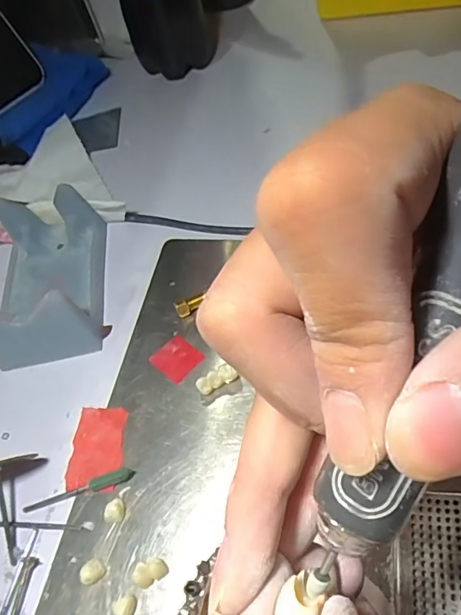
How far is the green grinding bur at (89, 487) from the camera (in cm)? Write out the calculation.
Endpoints: (24, 512), (134, 471)
Real span ≈ 5.7 cm
Apparent span = √((134 − 24)² + (512 − 471)²) = 117 px
Focal length ≈ 460 px
Depth = focal length × real span / apparent span = 460 × 5.7 / 117 = 22.4 cm
